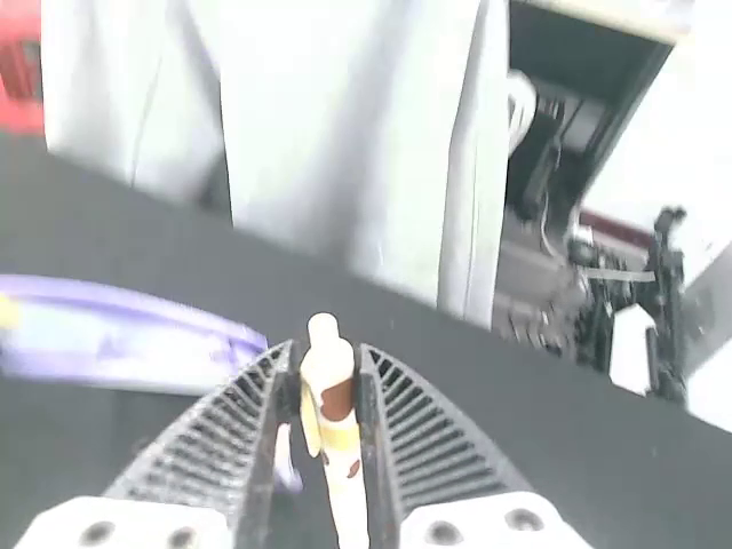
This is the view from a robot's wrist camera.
Verify: the spot at pixel x=148, y=247 has smaller depth from the camera than the spot at pixel x=506, y=276.
A) No
B) Yes
B

The spot at pixel x=252, y=169 — depth?
A) 1.21m
B) 2.36m
C) 0.62m
C

The spot at pixel x=142, y=484 or the spot at pixel x=724, y=53, which one's closer?
A) the spot at pixel x=724, y=53
B) the spot at pixel x=142, y=484
B

what is distance between the spot at pixel x=506, y=276 and the spot at pixel x=594, y=56
A) 0.59m
B) 0.30m
C) 1.17m
A

